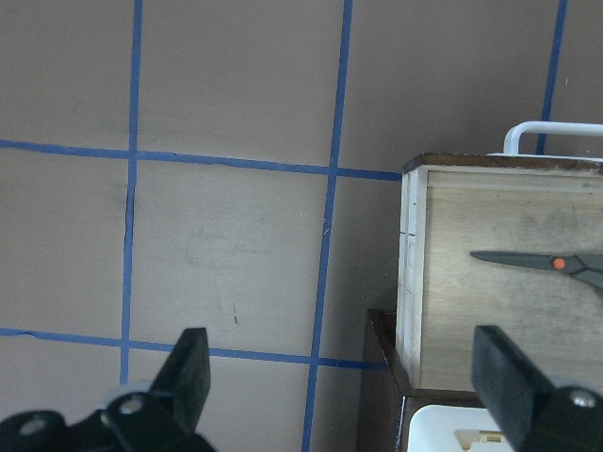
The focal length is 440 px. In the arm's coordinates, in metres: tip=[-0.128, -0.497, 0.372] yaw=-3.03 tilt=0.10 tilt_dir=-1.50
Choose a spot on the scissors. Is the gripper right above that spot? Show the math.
Scissors: pixel (582, 267)
Going straight down, the gripper lands at: (324, 222)
Error right in the image ~ 0.236 m
Error up in the image ~ -0.032 m
Image right, in the arm's axes = (cos(yaw), sin(yaw)) = (cos(-3.03), sin(-3.03)) = (-0.994, -0.111)
Image up, in the arm's axes = (-sin(yaw), cos(yaw)) = (0.111, -0.994)
Move = error right * image right + error up * image up = 0.236 * (-0.994, -0.111) + (-0.032) * (0.111, -0.994) = (-0.238, 0.006) m
Goal = tip + move = (-0.128, -0.497) + (-0.238, 0.006) = (-0.366, -0.491) m
Distance to move = sqrt((-0.238)**2 + 0.006**2) = 0.238 m
Lined up (within 0.02 m)? 0.238 >= 0.02, so no
